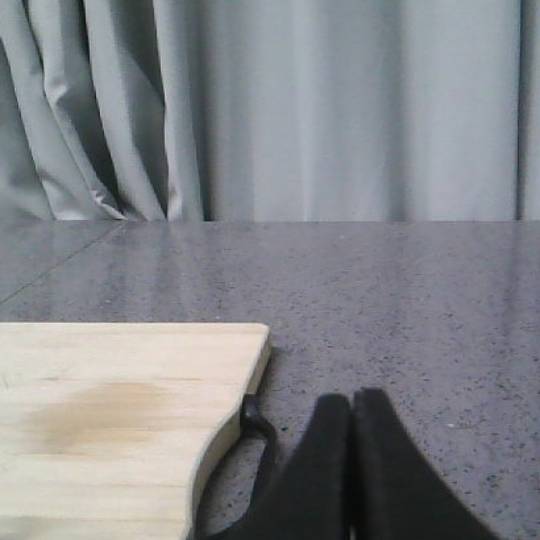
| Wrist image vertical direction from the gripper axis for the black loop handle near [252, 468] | Down. |
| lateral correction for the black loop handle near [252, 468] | Left. |
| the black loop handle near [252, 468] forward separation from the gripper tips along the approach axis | 14.0 centimetres. |
